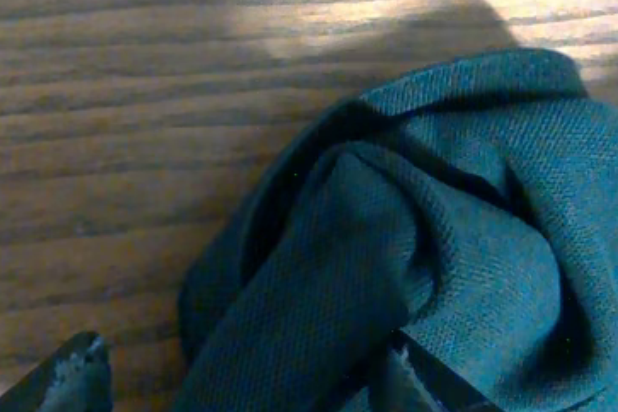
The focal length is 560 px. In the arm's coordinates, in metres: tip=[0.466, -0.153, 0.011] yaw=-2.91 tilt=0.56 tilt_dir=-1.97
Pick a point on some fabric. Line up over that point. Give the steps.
Fabric: pixel (499, 220)
Where the gripper would land: (235, 359)
Gap right in the image ≈ 0.048 m
Gap up in the image ≈ 0.024 m
Image right, in the arm's axes = (cos(yaw), sin(yaw)) = (cos(-2.91), sin(-2.91)) = (-0.973, -0.230)
Image up, in the arm's axes = (-sin(yaw), cos(yaw)) = (0.230, -0.973)
Move = gap right · image right + gap up · image up = 0.048 · (-0.973, -0.230) + 0.024 · (0.230, -0.973) = (-0.041, -0.034) m
Target = tip + move = (0.466, -0.153) + (-0.041, -0.034) = (0.425, -0.187) m
Distance to move = √((-0.041)² + (-0.034)²) = 0.053 m
Lined up before moving (within 0.02 m)? 0.053 ≥ 0.02, so no
